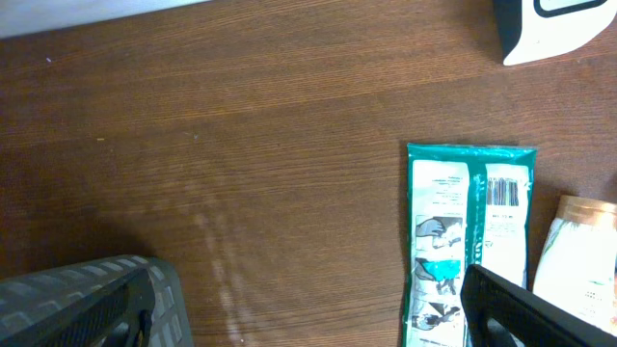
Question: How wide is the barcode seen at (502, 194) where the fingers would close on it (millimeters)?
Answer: 34

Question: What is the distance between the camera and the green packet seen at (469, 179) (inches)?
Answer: 13.6

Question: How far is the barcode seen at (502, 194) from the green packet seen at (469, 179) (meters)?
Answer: 0.039

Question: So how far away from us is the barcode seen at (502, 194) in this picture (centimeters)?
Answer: 34.3

